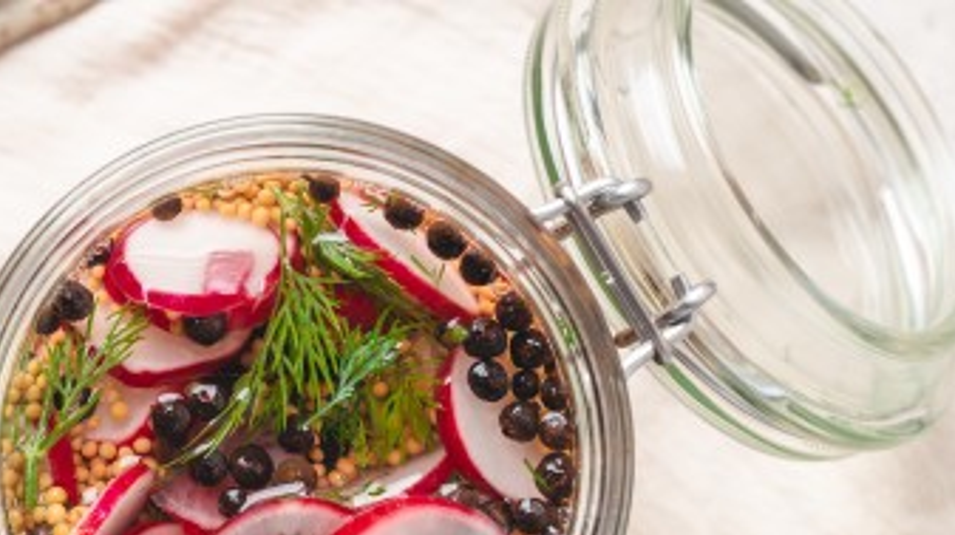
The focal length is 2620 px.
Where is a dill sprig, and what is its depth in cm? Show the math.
Pixel: (72, 389)
Endpoints: (24, 505), (123, 309)
Span in the image = sqrt((123 - 24)^2 + (505 - 309)^2) = 220 px
True span: about 3.2 cm
Depth = focal length * true span / span in the image = 2620 * 3.2 / 220 = 38.1 cm
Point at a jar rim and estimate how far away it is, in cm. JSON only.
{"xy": [514, 259], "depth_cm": 38.1}
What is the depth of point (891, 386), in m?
0.388
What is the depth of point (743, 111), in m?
0.411
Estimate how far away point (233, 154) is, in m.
0.385
